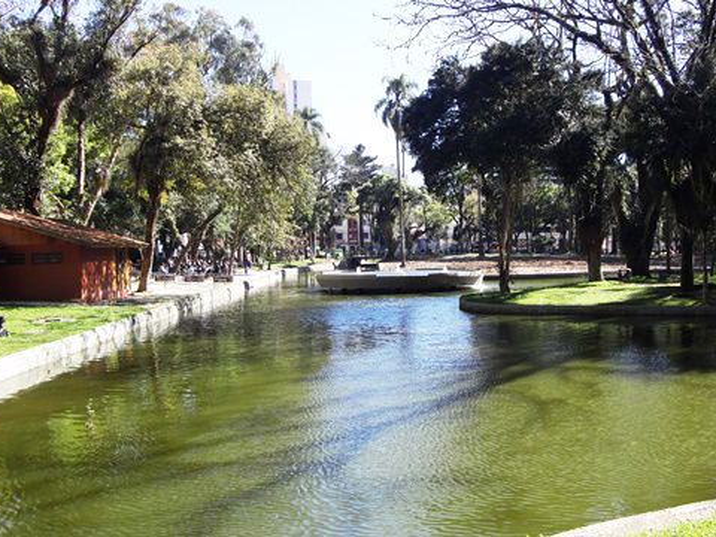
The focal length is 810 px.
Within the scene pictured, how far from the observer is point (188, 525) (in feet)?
24.5

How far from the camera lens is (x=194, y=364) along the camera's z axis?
17887 mm

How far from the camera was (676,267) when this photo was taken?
52774 mm

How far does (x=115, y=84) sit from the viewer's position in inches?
1328

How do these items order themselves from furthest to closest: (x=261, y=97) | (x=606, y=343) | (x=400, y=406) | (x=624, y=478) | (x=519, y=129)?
(x=261, y=97) > (x=519, y=129) > (x=606, y=343) > (x=400, y=406) > (x=624, y=478)

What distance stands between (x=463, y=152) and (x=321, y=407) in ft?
71.8

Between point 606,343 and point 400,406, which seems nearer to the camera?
point 400,406

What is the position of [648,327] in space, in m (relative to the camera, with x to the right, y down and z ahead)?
(8.07, 1.64, 22.35)

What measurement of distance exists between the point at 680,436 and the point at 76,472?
7329 mm

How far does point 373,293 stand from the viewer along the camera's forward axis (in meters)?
42.4

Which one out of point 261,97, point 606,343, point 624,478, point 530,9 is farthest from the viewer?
point 261,97

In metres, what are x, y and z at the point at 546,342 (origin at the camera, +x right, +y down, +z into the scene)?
(4.62, 1.81, 19.72)

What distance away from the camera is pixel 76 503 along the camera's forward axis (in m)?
8.34

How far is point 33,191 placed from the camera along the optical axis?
117 ft

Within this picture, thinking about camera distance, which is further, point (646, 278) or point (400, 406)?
point (646, 278)

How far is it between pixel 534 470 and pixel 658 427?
266cm

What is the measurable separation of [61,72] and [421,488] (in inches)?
1178

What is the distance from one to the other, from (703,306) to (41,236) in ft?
78.6

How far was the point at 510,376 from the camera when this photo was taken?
14981 mm

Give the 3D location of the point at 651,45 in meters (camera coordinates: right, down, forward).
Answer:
(9.52, -7.24, 26.09)

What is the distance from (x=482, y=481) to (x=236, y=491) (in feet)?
8.47

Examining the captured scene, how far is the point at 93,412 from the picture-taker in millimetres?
13005

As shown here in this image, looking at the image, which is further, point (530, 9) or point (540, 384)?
point (530, 9)
